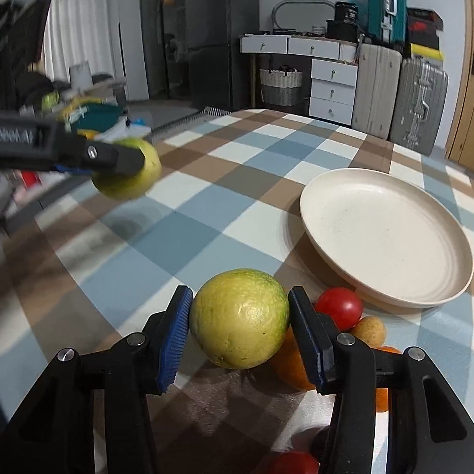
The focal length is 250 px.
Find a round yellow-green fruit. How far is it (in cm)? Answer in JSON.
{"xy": [241, 320], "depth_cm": 9.4}
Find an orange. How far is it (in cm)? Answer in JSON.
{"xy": [291, 368], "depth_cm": 11.4}
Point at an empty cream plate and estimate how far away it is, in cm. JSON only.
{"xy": [385, 231], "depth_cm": 22.7}
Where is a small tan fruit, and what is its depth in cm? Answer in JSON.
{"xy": [369, 330], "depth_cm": 13.0}
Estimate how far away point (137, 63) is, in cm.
240.5
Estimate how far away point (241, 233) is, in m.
0.232
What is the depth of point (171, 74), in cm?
233.6
